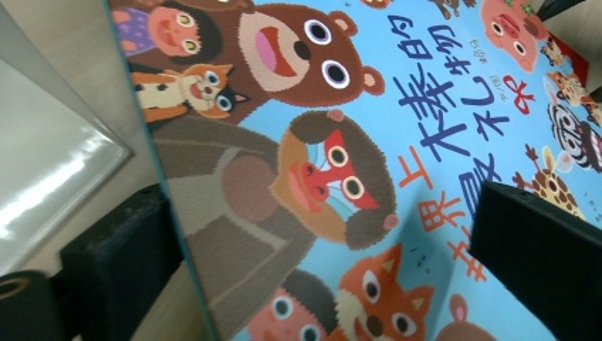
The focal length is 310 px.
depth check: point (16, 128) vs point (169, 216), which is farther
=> point (16, 128)
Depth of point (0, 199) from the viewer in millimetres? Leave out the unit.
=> 113
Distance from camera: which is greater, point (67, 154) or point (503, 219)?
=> point (67, 154)
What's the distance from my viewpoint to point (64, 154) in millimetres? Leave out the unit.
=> 124
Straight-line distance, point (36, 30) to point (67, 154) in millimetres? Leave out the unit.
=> 62
